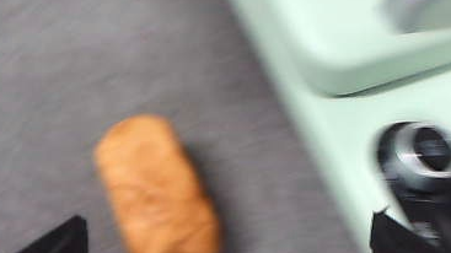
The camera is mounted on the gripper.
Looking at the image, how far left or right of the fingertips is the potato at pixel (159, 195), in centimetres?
3.7cm to the left
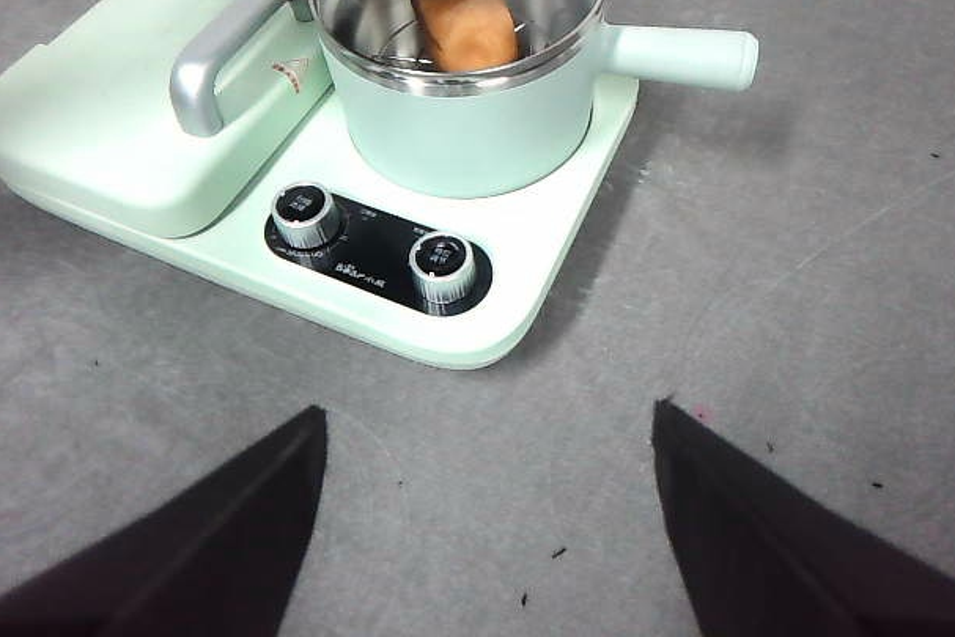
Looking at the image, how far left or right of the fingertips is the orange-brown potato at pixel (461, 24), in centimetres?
1.4cm to the left
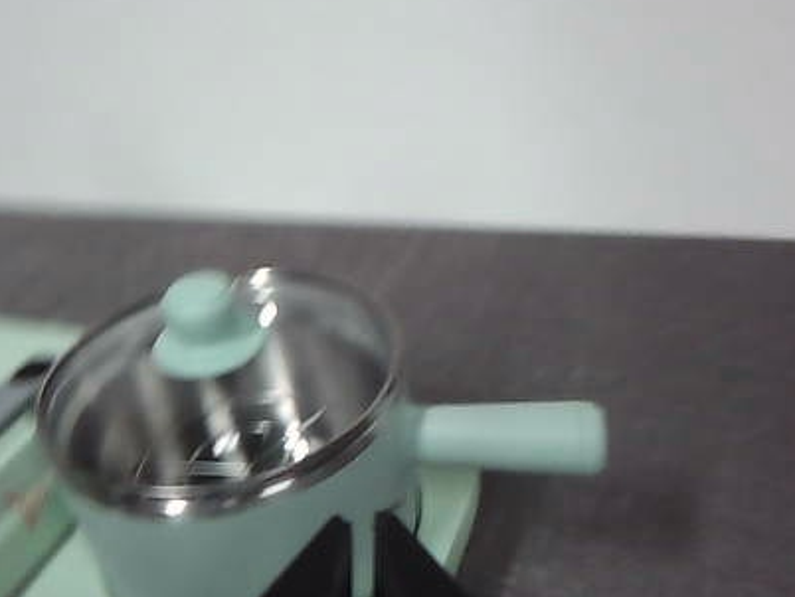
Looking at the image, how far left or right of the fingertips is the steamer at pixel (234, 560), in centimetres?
4.8cm to the left
